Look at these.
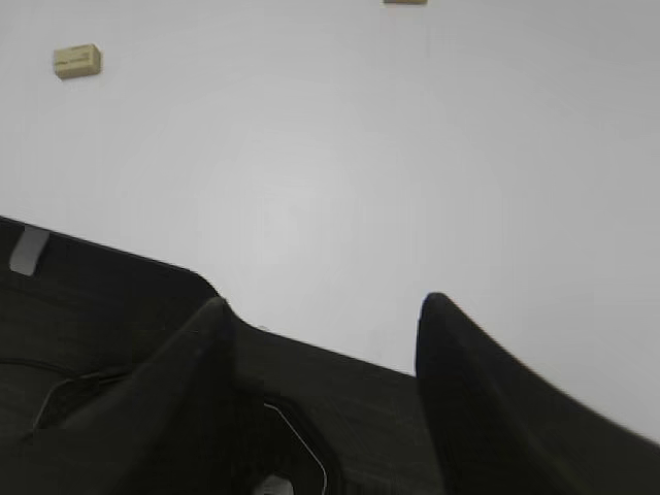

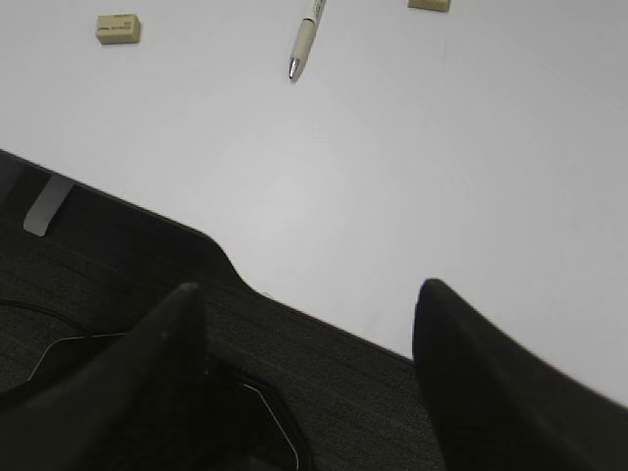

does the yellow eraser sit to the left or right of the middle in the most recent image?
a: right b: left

b

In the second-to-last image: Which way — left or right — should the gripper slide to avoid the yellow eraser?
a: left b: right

b

